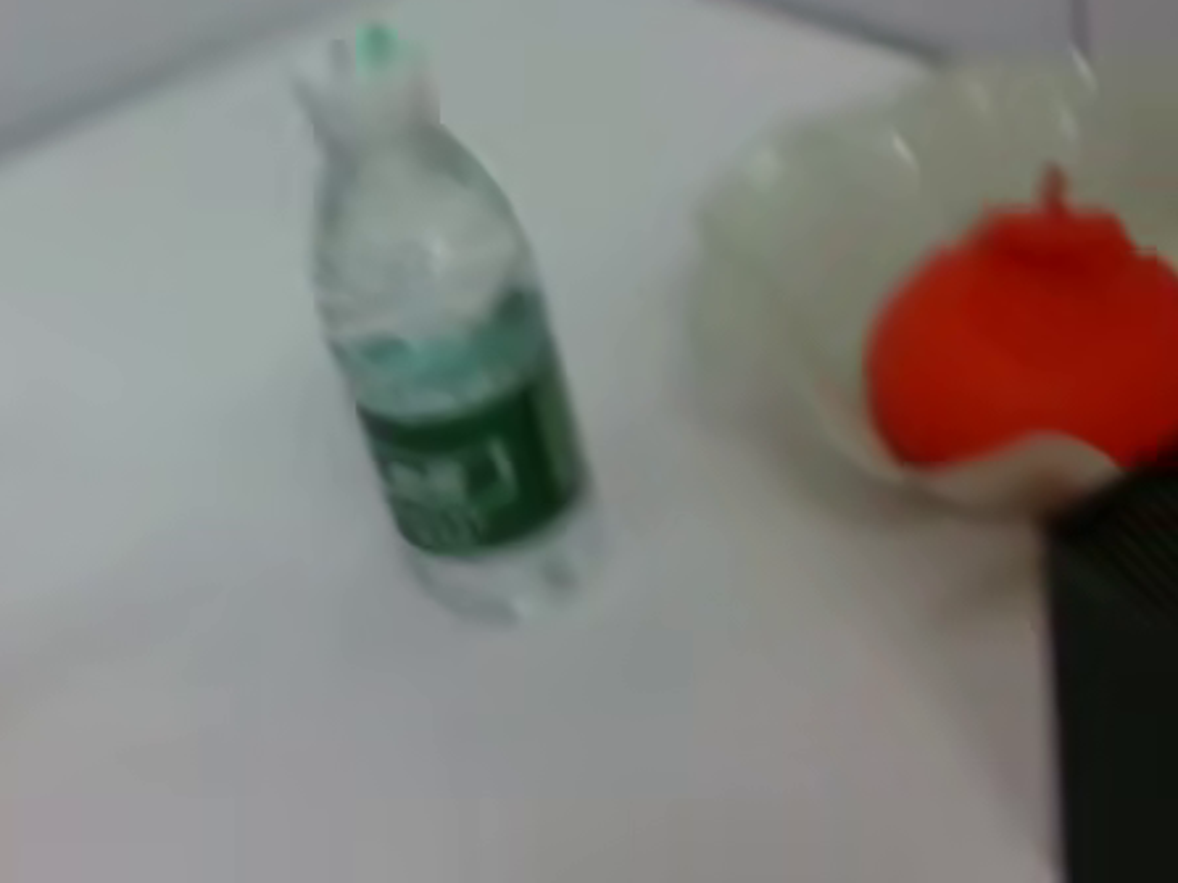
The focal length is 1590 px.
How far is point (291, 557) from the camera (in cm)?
50.7
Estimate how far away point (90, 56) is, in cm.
86.5
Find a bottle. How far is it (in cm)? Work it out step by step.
Pixel: (436, 317)
Edge pixels: (336, 359), (539, 291)
Apparent span = sqrt((539 - 336)^2 + (359 - 291)^2) = 214 px
True span: about 5.6 cm
Depth = focal length * true span / apparent span = 1590 * 5.6 / 214 = 41.6 cm
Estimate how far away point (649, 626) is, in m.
0.44
